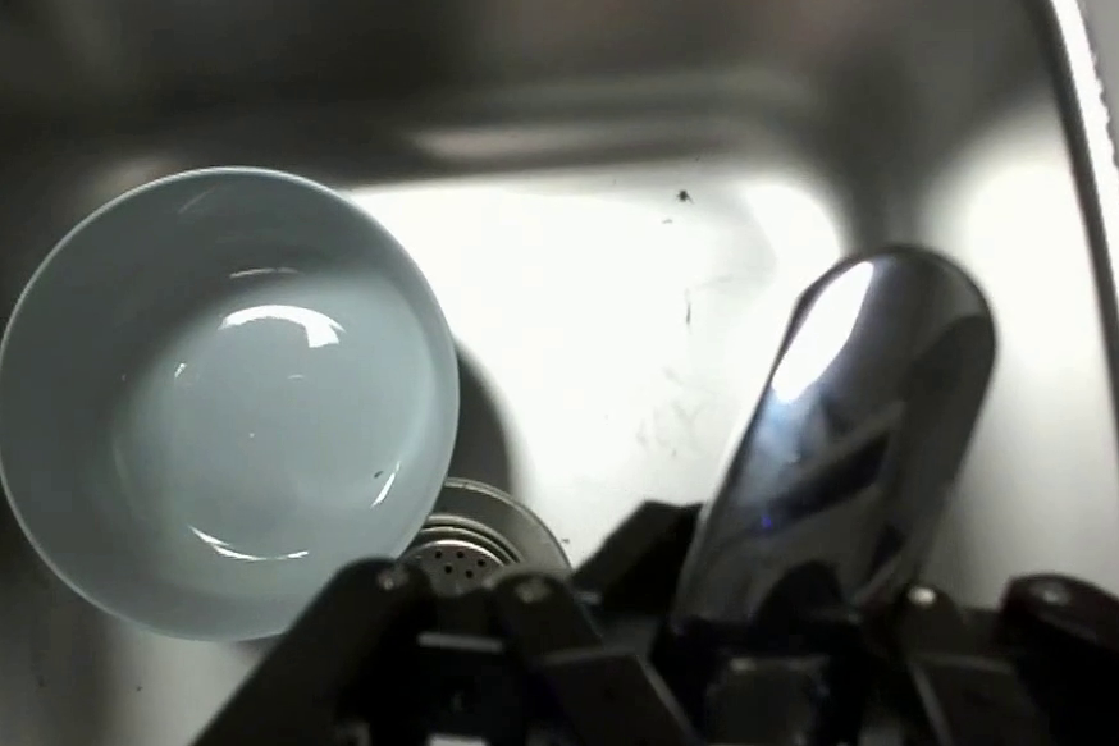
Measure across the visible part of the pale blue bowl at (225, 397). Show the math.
True size ≈ 18.2 cm
Edge pixels: (22, 532), (416, 269)
Size in pixels = √((416 - 22)² + (532 - 269)²) = 474 px
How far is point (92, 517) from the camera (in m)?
0.39
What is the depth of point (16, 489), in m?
0.36
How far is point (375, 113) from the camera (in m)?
0.42
